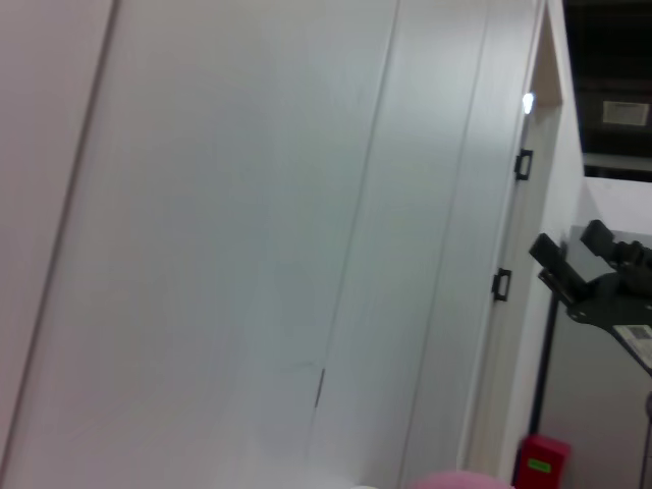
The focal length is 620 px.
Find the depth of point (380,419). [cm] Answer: Close to 69.8 centimeters.
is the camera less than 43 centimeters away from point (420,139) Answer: No.
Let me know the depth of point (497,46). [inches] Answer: Maybe 34.0 inches.
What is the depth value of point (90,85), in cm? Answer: Maybe 29.2 centimeters.
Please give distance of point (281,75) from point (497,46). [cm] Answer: 53.9 centimeters
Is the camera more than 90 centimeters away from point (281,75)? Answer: No.
